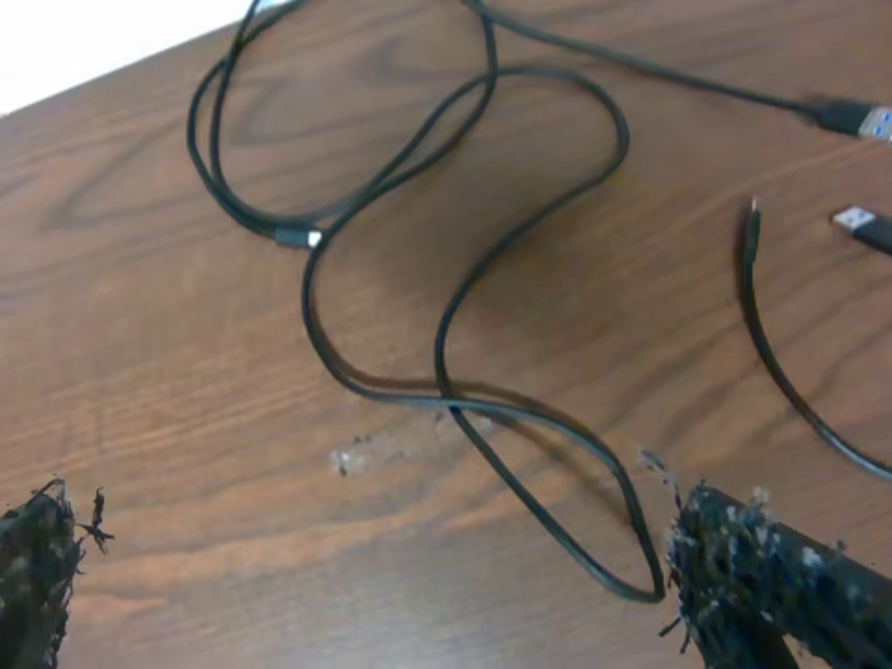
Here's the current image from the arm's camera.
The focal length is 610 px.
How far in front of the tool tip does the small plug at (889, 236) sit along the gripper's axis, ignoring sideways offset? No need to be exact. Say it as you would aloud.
nineteen centimetres

